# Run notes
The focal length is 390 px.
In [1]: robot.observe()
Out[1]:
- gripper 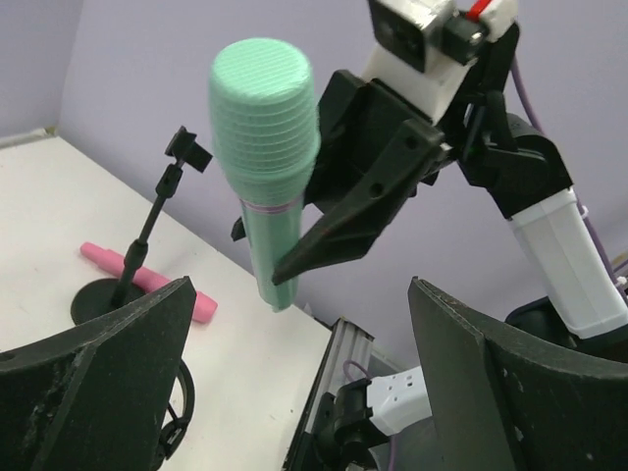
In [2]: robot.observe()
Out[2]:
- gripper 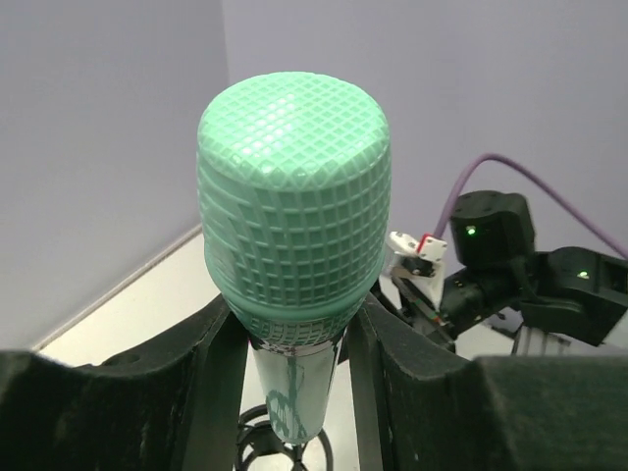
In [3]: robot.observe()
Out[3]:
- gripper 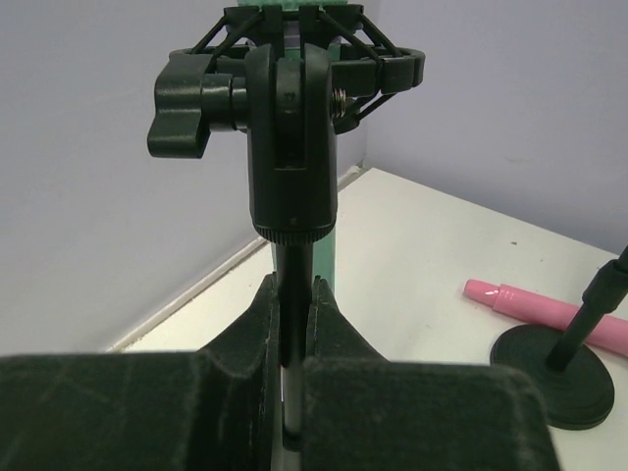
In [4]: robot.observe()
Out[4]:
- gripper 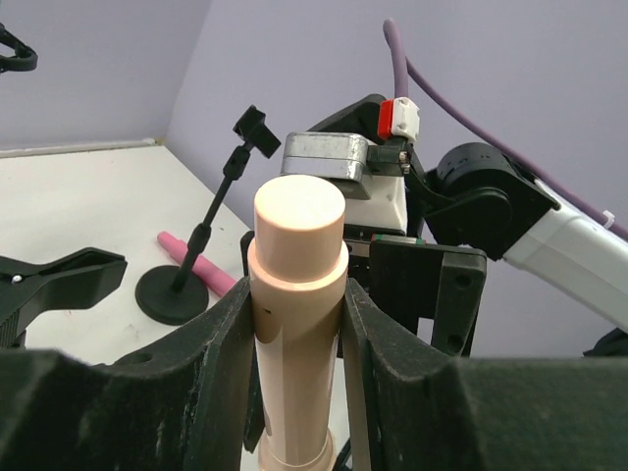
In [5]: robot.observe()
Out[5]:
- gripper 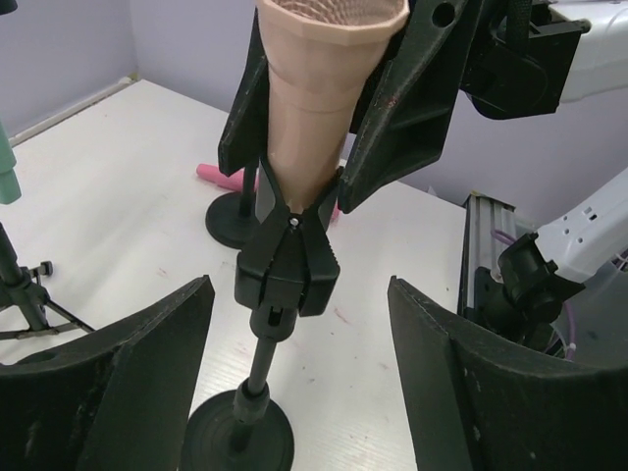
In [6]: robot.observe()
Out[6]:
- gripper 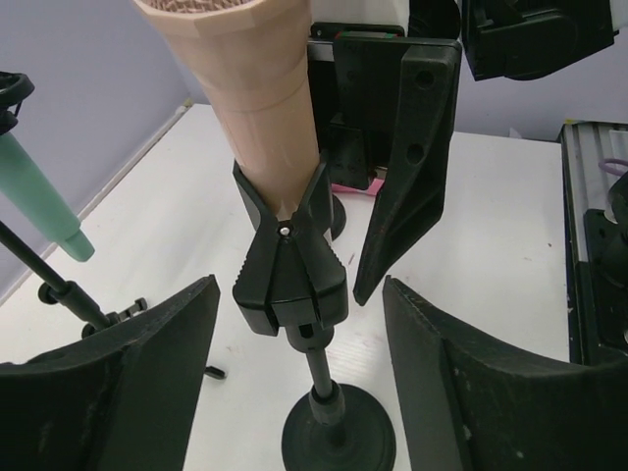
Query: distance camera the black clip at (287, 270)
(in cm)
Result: roughly 13.6 centimetres
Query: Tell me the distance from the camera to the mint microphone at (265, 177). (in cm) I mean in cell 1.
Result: roughly 15.1 centimetres
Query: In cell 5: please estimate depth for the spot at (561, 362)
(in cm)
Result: roughly 7.1 centimetres
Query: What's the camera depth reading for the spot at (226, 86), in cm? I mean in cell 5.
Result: roughly 77.5 centimetres
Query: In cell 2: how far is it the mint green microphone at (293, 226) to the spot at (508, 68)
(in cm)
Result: roughly 61.4 centimetres
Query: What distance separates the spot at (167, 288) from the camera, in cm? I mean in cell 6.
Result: roughly 51.5 centimetres
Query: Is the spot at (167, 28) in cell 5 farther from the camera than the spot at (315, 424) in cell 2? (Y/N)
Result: Y
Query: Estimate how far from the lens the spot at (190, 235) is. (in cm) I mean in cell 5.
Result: roughly 53.6 centimetres
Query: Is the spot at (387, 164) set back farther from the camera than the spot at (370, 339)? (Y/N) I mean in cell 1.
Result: N
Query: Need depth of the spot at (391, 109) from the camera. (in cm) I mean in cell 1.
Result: roughly 23.2 centimetres
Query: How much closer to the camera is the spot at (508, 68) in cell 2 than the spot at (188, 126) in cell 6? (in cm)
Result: 21.8 centimetres
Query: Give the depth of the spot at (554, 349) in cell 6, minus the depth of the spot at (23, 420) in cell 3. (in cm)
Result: 37.6 centimetres
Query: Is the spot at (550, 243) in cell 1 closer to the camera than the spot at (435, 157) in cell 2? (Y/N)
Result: Y
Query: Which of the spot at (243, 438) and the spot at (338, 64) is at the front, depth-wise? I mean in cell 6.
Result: the spot at (338, 64)
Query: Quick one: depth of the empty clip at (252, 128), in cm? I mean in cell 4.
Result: roughly 42.8 centimetres
